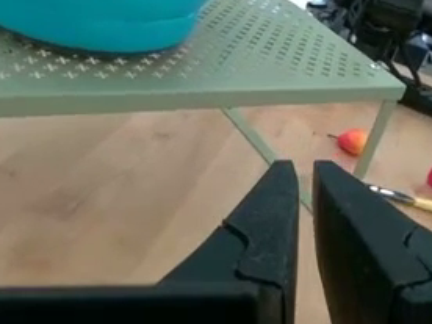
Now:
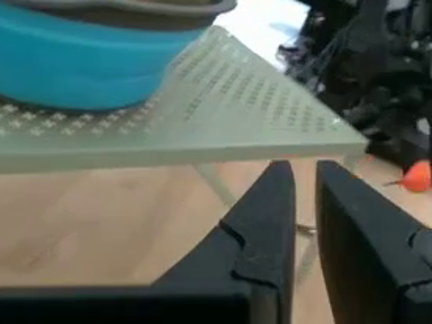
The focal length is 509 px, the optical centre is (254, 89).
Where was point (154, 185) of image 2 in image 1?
[188, 136]
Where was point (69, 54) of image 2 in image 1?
out of view
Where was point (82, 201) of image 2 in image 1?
[118, 151]
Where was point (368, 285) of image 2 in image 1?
on the gripper
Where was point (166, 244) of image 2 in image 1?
[202, 193]
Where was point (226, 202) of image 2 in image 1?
[260, 152]
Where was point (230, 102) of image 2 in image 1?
[264, 47]
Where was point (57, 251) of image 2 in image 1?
[96, 198]
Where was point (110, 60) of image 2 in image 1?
out of view
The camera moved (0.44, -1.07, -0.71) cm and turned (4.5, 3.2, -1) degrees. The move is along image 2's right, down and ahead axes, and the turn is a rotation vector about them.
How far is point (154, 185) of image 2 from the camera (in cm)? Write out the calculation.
Same point in image 1: (188, 136)
Lens distortion: small
Corrected for the turn = (188, 136) rotated by (-4.5, -3.2, 1) degrees = (157, 176)
Shift in y = 176 − 185 = -9 px, too small to triangulate
Depth by eye ≈ 50.7 cm
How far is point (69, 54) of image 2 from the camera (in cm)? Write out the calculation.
Same point in image 1: out of view, so can't triangulate
Depth by eye ≈ 23.7 cm
